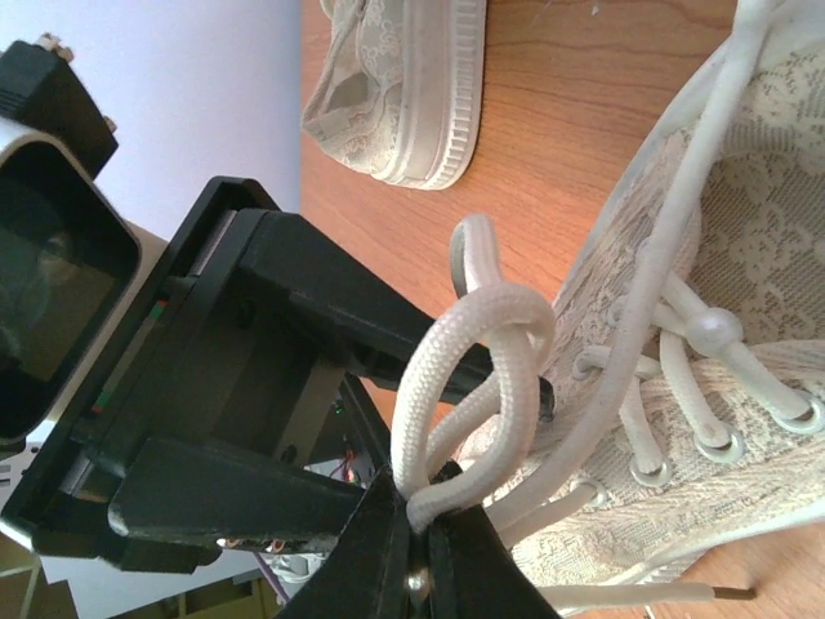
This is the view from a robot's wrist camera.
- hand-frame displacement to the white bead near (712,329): 2.3 inches right / 1.0 inches up / 0.7 inches forward
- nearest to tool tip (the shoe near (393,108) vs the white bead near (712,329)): The white bead
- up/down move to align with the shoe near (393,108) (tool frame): 2.0 inches up
